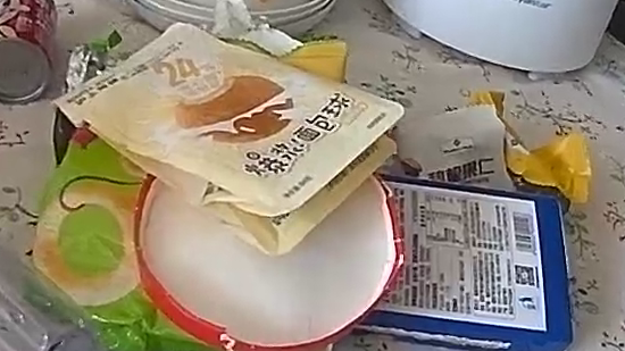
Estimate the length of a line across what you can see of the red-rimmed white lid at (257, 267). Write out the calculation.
Actual span ≈ 11.1 cm
Edges: (139, 269), (399, 266)
Apparent span = sqrt((399 - 139)^2 + (269 - 266)^2) = 260 px
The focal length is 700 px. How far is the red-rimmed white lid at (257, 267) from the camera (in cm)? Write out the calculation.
Depth = focal length * actual span / apparent span = 700 * 11.1 / 260 = 29.9 cm
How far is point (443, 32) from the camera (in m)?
0.526
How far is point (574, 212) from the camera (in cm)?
41.6
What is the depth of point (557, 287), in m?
0.327
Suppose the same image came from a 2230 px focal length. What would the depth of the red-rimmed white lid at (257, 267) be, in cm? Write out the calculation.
Depth = focal length * actual span / apparent span = 2230 * 11.1 / 260 = 95.2 cm
